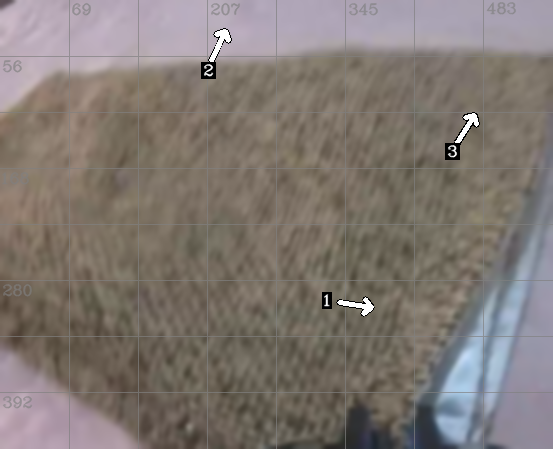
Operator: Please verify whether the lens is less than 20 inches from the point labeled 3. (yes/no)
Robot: yes
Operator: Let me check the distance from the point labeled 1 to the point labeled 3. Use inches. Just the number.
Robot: 3.8
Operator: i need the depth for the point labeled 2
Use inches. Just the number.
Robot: 18.1
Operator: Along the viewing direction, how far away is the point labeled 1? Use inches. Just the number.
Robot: 6.7
